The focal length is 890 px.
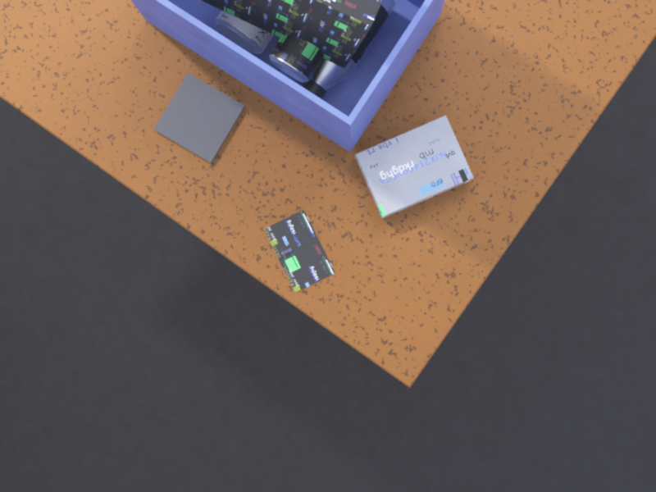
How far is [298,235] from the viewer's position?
1078 millimetres

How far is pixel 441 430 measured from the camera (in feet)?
6.308

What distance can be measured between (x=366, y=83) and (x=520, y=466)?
112.7cm

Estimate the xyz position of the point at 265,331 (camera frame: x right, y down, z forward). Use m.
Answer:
(-0.136, 0.186, 1.944)

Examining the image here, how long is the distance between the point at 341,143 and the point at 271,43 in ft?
0.507

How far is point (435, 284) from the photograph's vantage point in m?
1.072

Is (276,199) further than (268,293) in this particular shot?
No

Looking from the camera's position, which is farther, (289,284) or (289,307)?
(289,307)

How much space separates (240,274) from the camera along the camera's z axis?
6.404ft

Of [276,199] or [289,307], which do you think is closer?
[276,199]

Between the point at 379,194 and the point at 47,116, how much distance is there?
0.418 meters

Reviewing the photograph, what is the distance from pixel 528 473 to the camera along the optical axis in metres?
1.913

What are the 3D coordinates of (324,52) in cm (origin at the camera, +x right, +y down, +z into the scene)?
(-0.4, -21.7, 100.6)

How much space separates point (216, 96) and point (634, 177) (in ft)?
3.859

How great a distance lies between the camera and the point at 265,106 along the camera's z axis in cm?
108.9

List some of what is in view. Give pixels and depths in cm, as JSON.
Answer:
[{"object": "tile", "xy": [199, 117], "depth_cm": 108.4}, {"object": "card", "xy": [299, 251], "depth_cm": 107.7}, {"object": "box", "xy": [414, 166], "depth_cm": 105.5}]

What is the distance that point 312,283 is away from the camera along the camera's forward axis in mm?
1074

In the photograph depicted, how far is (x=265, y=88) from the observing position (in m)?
1.029
